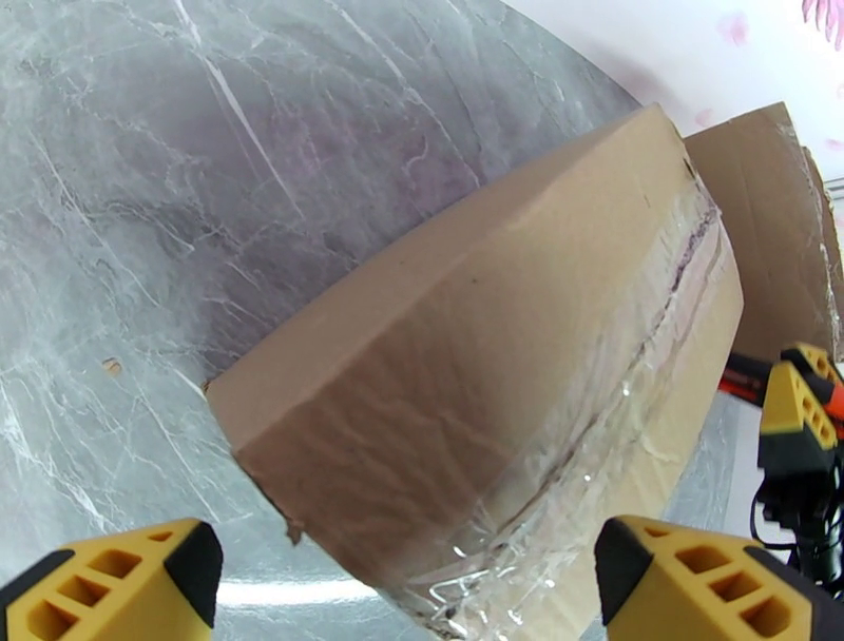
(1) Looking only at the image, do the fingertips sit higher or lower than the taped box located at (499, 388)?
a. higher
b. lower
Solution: b
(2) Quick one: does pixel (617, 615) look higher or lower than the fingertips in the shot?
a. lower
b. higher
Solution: a
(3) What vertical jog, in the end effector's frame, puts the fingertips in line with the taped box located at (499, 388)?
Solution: Up: 0.014 metres.
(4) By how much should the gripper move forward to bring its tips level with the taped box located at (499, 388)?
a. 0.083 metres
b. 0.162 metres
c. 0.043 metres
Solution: c
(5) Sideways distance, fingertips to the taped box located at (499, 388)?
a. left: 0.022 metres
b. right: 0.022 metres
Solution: b
